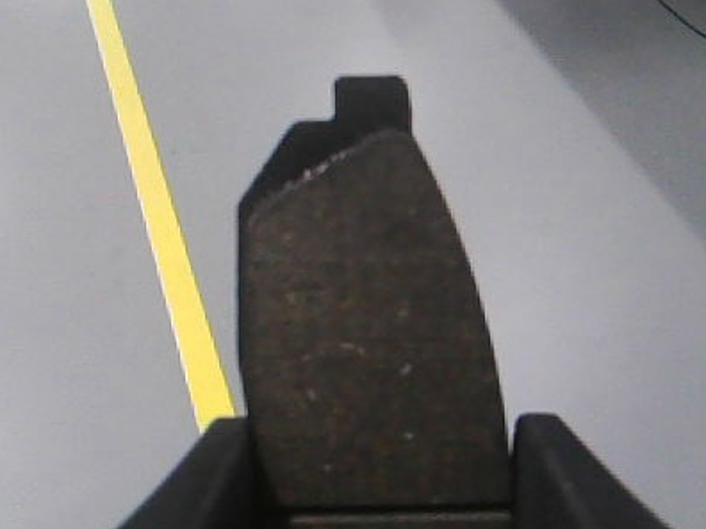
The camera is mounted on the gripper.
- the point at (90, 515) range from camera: 119 cm
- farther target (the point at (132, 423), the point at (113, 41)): the point at (113, 41)
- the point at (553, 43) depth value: 221 cm
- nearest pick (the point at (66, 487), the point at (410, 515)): the point at (410, 515)
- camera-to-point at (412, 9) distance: 228 cm
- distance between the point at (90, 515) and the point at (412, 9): 156 cm
